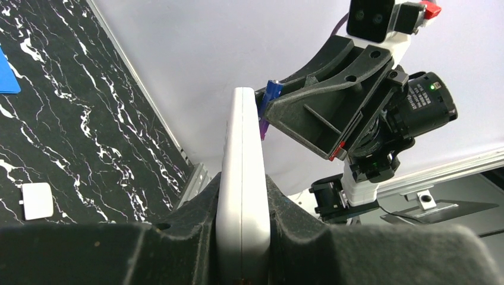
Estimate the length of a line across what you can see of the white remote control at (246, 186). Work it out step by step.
Actual span ≈ 1.6 cm
Edges: (219, 186), (265, 186)
Span in pixels = 265 − 219 = 46 px
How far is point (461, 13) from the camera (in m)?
0.59
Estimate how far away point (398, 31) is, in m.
0.23
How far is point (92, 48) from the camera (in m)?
0.56
